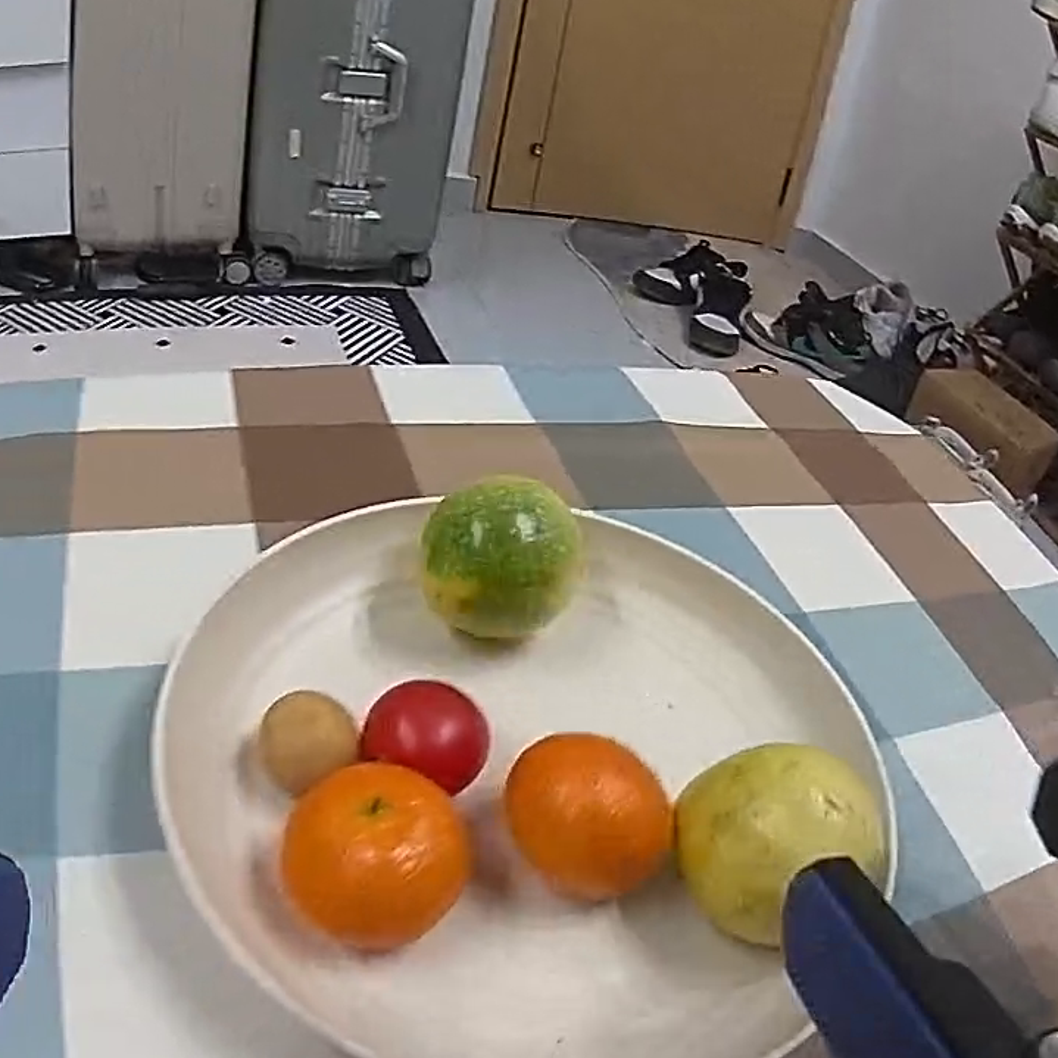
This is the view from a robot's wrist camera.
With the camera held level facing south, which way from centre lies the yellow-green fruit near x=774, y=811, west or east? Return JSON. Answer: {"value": "west"}
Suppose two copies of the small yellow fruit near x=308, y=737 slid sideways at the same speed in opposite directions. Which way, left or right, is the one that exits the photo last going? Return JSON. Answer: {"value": "right"}
